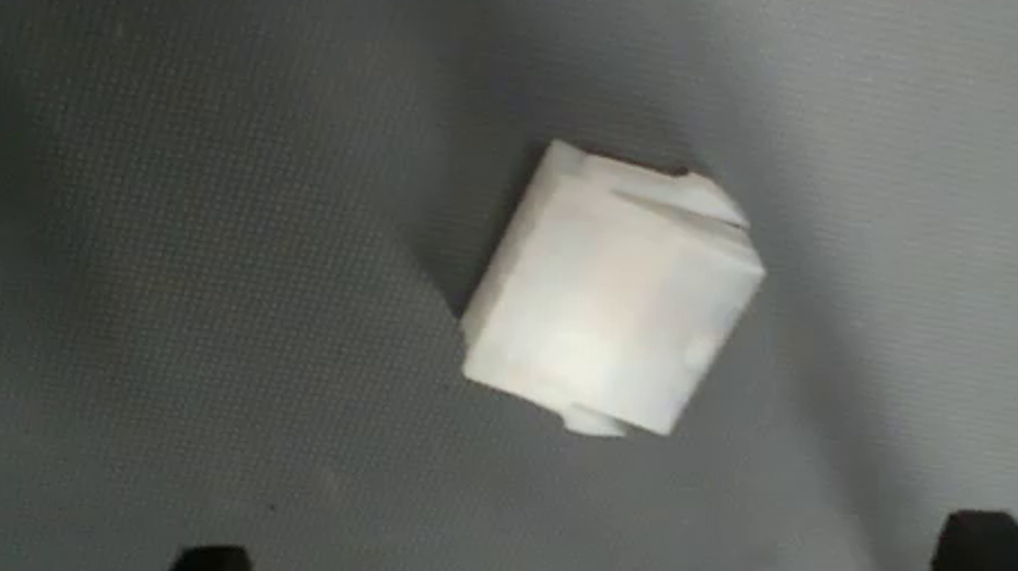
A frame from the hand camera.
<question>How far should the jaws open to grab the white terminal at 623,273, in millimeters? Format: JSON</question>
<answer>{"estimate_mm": 25}</answer>
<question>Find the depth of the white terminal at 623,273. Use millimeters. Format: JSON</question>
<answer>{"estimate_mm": 137}</answer>
